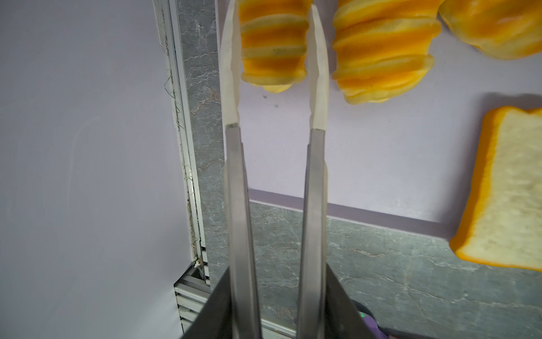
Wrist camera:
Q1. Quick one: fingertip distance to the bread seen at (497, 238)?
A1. That's about 17.9 cm.

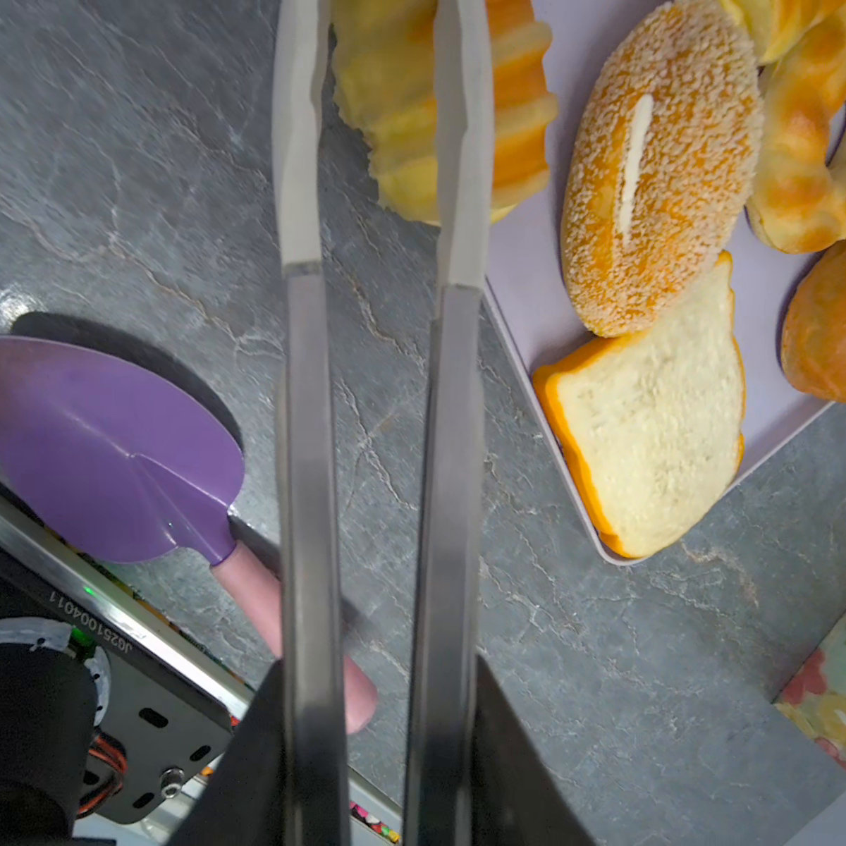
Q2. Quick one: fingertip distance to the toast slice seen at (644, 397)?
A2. That's about 20.1 cm.

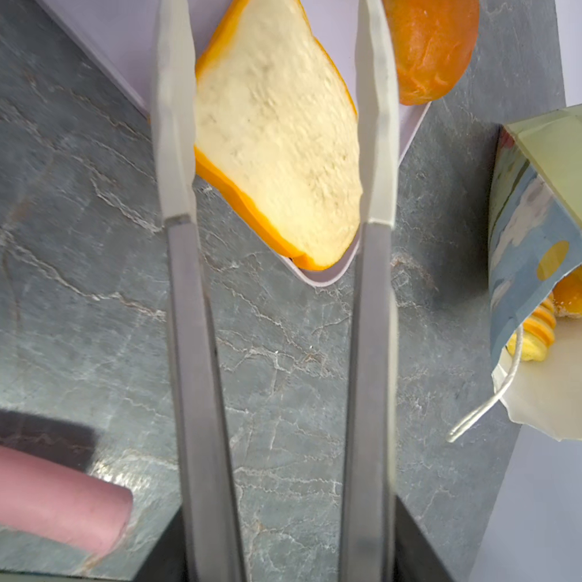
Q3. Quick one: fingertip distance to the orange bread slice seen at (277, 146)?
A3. That's about 16.7 cm.

